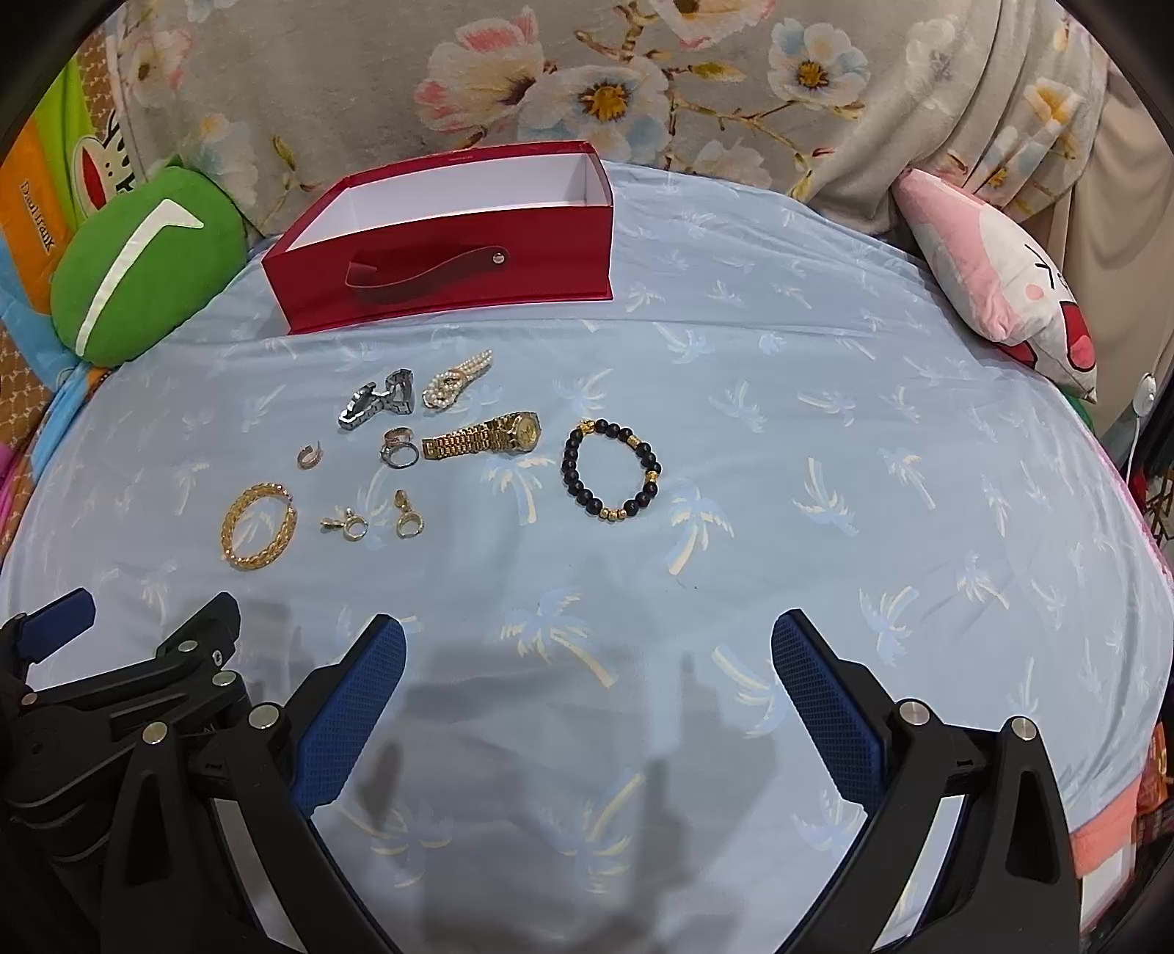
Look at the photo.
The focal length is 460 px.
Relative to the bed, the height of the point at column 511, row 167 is 0.084 metres.
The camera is 0.192 metres above the bed.
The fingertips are 0.068 metres off the bed.
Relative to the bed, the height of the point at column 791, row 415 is 0.000 metres.
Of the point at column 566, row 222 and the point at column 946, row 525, the point at column 566, row 222 is higher.
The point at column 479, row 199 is 0.041 metres above the bed.
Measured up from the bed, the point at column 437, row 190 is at 0.062 metres.
